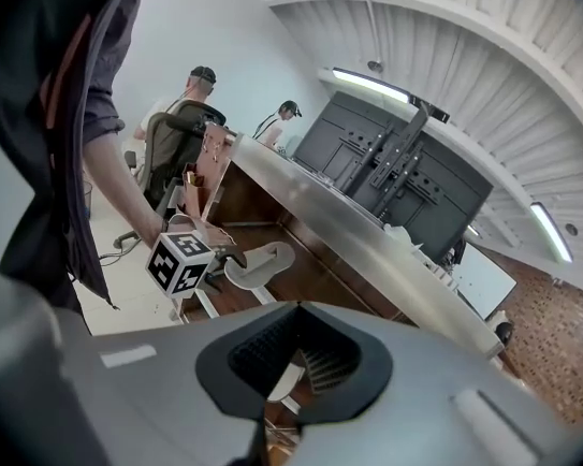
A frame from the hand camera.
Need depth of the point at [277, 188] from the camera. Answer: 322 millimetres
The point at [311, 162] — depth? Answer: 1023 millimetres
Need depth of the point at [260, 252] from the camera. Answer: 491 millimetres
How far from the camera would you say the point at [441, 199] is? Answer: 665 millimetres
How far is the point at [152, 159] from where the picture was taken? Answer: 700 millimetres
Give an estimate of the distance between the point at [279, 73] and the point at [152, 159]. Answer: 2330 millimetres
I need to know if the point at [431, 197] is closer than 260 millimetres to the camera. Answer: No
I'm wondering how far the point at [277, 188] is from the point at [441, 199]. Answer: 909 millimetres
